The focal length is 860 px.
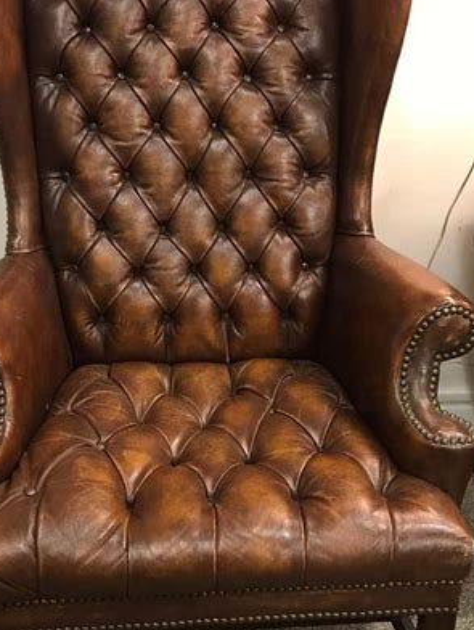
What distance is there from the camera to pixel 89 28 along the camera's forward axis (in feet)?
4.96

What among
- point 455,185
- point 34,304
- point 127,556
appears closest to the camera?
point 127,556

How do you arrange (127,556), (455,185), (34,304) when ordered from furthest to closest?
(455,185) > (34,304) > (127,556)

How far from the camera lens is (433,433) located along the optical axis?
4.02 ft

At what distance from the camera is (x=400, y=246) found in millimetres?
1959

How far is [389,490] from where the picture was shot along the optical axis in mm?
1216

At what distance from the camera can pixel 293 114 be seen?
1.56 meters

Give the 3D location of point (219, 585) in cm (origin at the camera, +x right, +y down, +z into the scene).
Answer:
(-2, 36, 114)

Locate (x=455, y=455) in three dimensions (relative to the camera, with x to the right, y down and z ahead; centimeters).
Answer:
(31, 20, 122)

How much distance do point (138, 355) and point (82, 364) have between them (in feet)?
0.35

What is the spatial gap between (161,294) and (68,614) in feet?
2.03

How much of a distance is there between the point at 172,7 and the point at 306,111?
295 mm

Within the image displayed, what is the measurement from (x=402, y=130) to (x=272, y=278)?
1.66ft

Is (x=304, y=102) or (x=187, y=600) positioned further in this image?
(x=304, y=102)

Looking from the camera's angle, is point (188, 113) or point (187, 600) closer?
point (187, 600)

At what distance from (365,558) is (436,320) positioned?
344 millimetres

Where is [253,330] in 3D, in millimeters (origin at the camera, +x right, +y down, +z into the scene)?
(29, 28, 1593)

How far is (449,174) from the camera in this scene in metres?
1.90

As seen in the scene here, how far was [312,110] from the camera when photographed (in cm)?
156

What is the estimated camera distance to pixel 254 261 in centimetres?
159

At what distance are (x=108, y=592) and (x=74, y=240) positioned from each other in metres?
0.66

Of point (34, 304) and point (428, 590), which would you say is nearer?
point (428, 590)

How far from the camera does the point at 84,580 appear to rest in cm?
111
